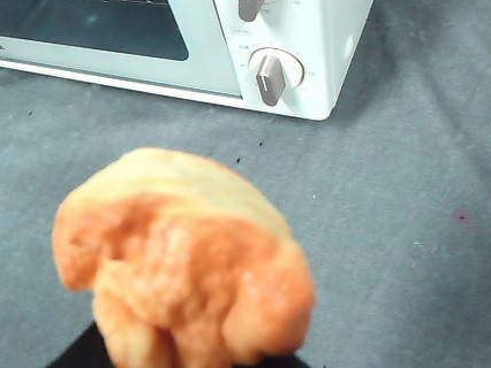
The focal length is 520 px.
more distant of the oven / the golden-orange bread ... oven
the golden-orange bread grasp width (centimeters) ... 4.1
